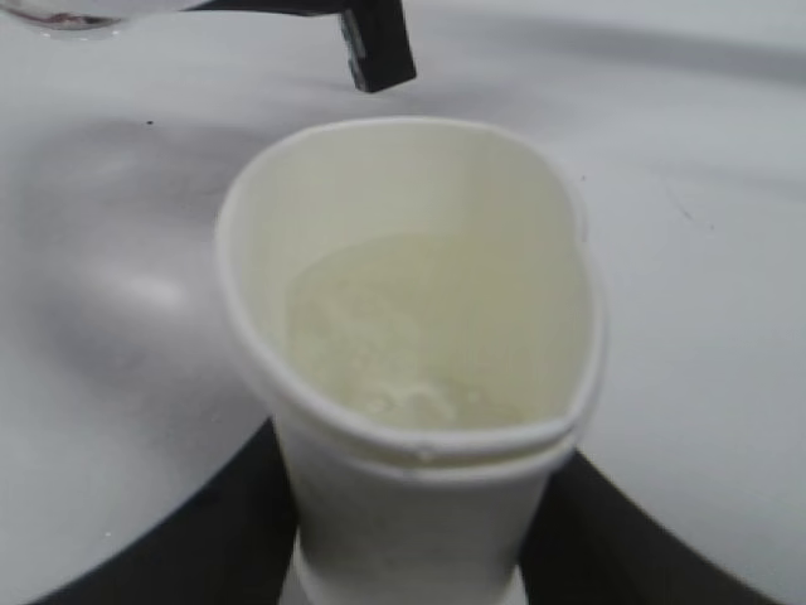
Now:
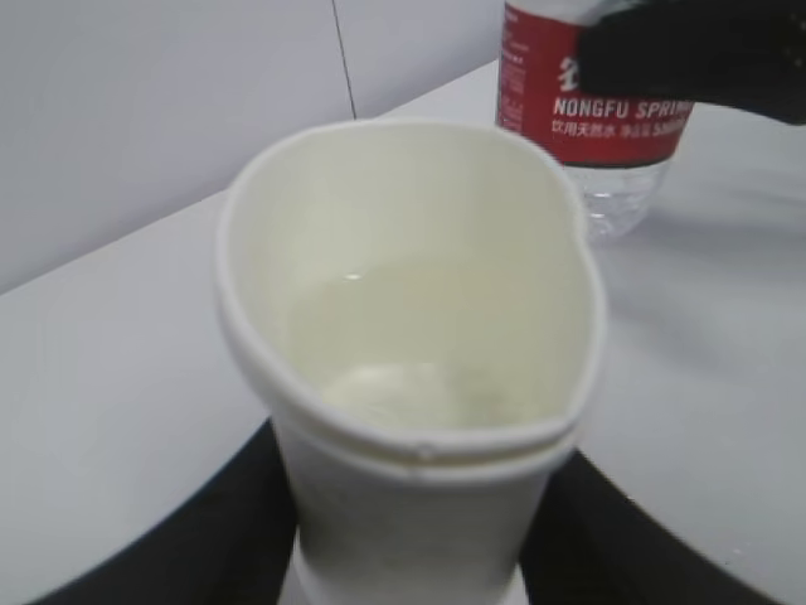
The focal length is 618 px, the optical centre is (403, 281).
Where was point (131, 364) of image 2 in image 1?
out of view
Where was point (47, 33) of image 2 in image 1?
out of view
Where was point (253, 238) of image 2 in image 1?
moved
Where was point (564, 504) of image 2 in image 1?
on the gripper
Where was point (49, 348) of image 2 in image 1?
out of view
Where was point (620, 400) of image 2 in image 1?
[201, 281]
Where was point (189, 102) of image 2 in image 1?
out of view
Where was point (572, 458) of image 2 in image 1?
on the gripper
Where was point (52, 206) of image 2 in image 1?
out of view
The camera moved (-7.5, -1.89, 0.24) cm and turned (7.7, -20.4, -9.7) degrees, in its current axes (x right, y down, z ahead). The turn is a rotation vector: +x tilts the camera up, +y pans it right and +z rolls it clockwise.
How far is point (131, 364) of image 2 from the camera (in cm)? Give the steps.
Match in image 1: out of view, so can't triangulate
Depth ~ 29.0 cm
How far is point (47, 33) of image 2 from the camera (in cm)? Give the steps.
Match in image 1: out of view, so can't triangulate
Depth ~ 35.0 cm
